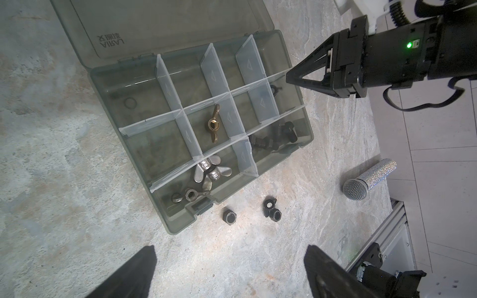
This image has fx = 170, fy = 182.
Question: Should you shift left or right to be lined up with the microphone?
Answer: right

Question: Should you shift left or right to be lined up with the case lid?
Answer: left

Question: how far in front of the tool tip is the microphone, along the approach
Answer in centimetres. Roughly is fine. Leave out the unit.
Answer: 27

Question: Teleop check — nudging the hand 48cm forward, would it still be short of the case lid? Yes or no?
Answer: No

